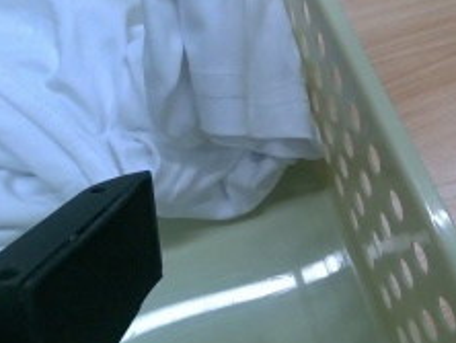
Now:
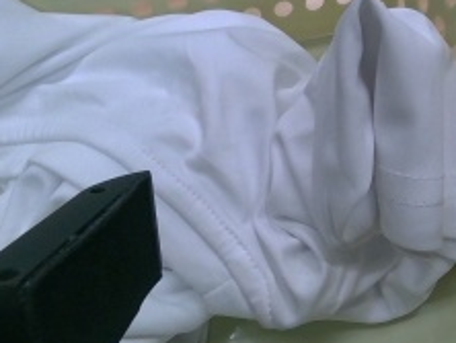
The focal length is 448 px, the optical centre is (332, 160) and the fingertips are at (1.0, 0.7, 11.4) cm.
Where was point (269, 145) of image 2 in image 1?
[120, 68]
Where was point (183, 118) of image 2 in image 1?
[43, 47]
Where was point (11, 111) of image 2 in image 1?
out of view
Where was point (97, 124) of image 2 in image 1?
out of view
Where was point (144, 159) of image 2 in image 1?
[5, 81]
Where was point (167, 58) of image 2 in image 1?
out of view
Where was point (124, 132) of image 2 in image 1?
out of view
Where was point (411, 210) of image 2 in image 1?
[214, 101]
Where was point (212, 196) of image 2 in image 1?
[69, 111]
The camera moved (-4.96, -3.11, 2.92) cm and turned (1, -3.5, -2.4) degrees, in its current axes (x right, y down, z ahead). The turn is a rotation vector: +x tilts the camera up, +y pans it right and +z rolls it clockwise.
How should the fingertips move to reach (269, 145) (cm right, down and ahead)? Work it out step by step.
Same point in image 1: (120, 68)
Lens distortion: small
Corrected for the turn = (120, 68) rotated by (-1, 3.5, 2.4) degrees = (157, 70)
Shift in x = 157 - 269 = -112 px
Pixels from centre = 157 - 332 = -175 px
Depth = (focal length * move right - pixels from centre * move ahead) / shift = (448 * (-4.96) - (-175) * 2.92) / (-112) = (-2222.08 - (-511)) / (-112) = -1711.08 / (-112) = 15.3 cm
Right of the camera = (x - centre x) * depth / focal length = (269 - 332) * 15.3 / 448 = -2.2 cm
Down from the camera = (y - centre y) * depth / focal length = (145 - 160) * 15.3 / 448 = -0.5 cm
Offset = (right, down, depth) - fingertips = (-2.2, -0.5, 15.3) - (1.0, 0.7, 11.4) = (-3.2, -1.2, 3.9) cm
Between the fingers? no
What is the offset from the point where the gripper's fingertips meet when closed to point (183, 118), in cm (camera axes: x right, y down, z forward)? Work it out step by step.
Same point in image 1: (43, 47)
Lens distortion: small
Corrected for the turn = (43, 47) rotated by (-1, 3.5, 2.4) degrees = (86, 48)
Shift in x = 86 - 183 = -97 px
Pixels from centre = 86 - 332 = -246 px
Depth = (focal length * move right - pixels from centre * move ahead) / shift = (448 * (-4.96) - (-246) * 2.92) / (-97) = (-2222.08 - (-718.32)) / (-97) = -1503.76 / (-97) = 15.5 cm
Right of the camera = (x - centre x) * depth / focal length = (183 - 332) * 15.5 / 448 = -5.2 cm
Down from the camera = (y - centre y) * depth / focal length = (118 - 160) * 15.5 / 448 = -1.5 cm
Offset = (right, down, depth) - fingertips = (-5.2, -1.5, 15.5) - (1.0, 0.7, 11.4) = (-6.2, -2.2, 4.1) cm
Between the fingers? no
